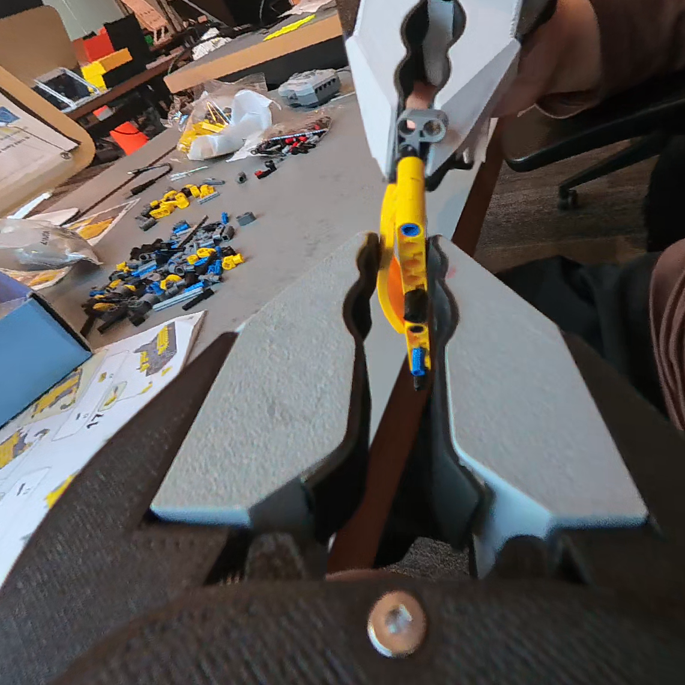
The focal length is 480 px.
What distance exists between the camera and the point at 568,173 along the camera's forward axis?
148.1cm

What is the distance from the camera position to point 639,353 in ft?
0.84

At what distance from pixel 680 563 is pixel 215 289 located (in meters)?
0.34

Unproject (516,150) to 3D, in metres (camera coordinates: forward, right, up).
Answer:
(0.340, 0.134, 0.148)

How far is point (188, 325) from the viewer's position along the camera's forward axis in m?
0.33

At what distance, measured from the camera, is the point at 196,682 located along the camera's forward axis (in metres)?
0.05

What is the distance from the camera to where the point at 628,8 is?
26.7 cm

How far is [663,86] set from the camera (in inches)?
11.76

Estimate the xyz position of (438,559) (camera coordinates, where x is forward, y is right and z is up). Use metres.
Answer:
(0.788, 0.157, -0.329)

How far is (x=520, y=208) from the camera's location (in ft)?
4.79

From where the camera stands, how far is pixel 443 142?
5.83 inches

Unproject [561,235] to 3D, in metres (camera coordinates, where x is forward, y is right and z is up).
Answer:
(1.292, 0.632, 0.316)

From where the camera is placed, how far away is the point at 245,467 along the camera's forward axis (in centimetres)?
7.5
